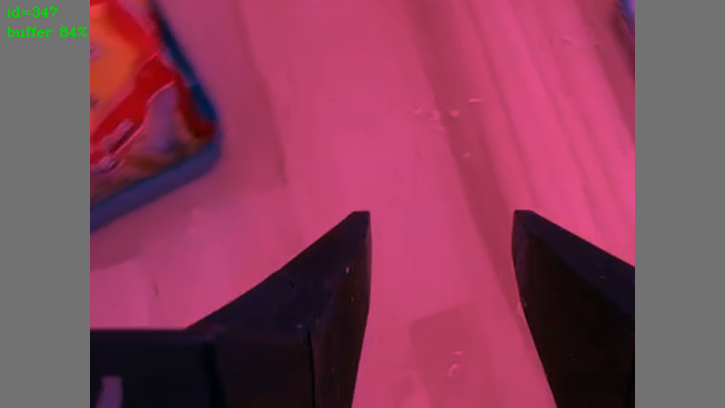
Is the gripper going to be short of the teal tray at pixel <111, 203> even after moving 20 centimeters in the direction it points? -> no
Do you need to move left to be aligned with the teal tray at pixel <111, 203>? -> yes
